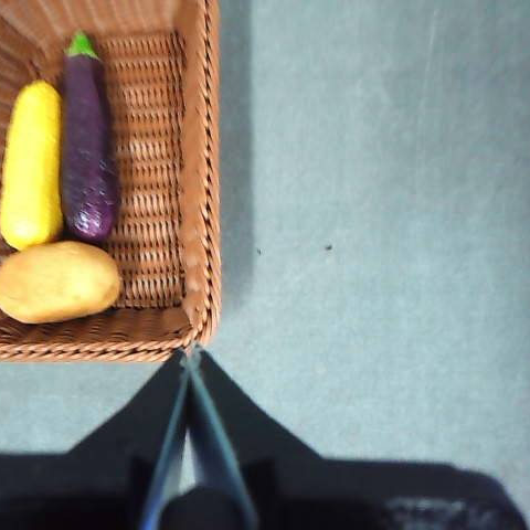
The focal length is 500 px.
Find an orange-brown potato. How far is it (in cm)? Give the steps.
Location: (57, 282)
Edge pixels: (48, 243), (61, 321)
Size in pixels = sqrt((61 - 48)**2 + (321 - 243)**2) = 79 px
True size ~ 5.5 cm
Depth = focal length * true size / size in pixels = 500 * 5.5 / 79 = 34.8 cm
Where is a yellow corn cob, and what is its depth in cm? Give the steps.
Location: (32, 167)
Edge pixels: (30, 83), (30, 246)
Size in pixels = 246 - 83 = 163 px
True size ~ 12.7 cm
Depth = focal length * true size / size in pixels = 500 * 12.7 / 163 = 39.0 cm
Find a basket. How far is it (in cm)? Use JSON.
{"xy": [198, 167], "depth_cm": 34.1}
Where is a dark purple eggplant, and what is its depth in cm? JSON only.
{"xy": [89, 139], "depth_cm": 36.8}
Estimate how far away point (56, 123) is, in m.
0.376
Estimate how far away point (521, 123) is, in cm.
36.3
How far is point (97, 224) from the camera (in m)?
0.360
